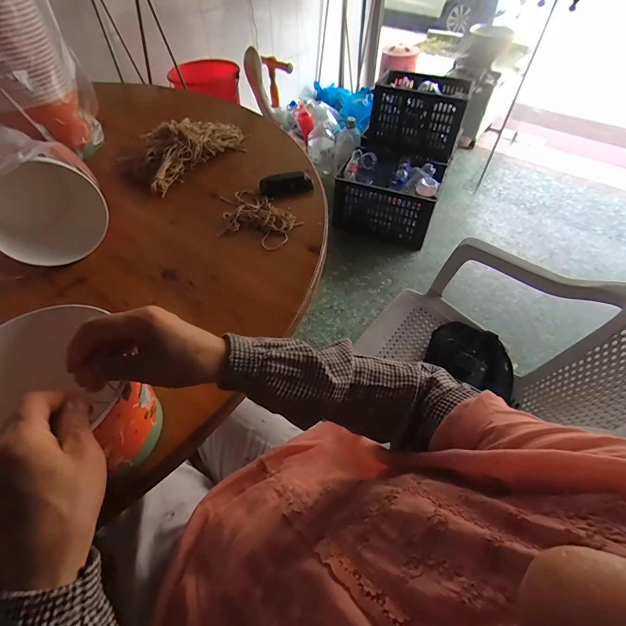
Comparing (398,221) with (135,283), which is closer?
(135,283)

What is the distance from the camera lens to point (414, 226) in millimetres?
1670

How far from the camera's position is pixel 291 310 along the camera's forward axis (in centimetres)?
53.6

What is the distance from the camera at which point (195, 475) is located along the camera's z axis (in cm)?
56.9

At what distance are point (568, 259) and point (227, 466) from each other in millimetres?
1883

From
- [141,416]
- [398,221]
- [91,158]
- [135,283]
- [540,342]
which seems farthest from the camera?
[398,221]

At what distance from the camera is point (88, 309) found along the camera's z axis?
1.151ft

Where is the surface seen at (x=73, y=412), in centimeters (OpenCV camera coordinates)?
(-17.8, 7.4, 25.7)

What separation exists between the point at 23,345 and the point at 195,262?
29.0 centimetres

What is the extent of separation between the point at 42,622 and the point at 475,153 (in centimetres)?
263.8

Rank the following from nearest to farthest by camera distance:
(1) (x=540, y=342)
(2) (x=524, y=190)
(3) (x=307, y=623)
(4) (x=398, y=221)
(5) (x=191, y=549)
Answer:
(3) (x=307, y=623)
(5) (x=191, y=549)
(1) (x=540, y=342)
(4) (x=398, y=221)
(2) (x=524, y=190)

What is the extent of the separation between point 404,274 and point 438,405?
136.4 centimetres

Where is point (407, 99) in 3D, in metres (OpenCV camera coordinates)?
(0.439, -0.991, 1.603)

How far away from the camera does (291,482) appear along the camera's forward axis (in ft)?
1.507

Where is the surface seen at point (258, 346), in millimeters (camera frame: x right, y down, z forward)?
(-51, 31, 320)

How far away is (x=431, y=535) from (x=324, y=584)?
87mm

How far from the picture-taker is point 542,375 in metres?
0.772

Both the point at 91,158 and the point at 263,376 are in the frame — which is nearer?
the point at 263,376

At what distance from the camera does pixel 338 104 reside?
235.8 cm

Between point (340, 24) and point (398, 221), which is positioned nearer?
point (398, 221)

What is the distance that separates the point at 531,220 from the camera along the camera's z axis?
6.238 feet

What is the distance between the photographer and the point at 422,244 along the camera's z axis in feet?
5.666

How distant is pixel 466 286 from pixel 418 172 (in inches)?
23.19
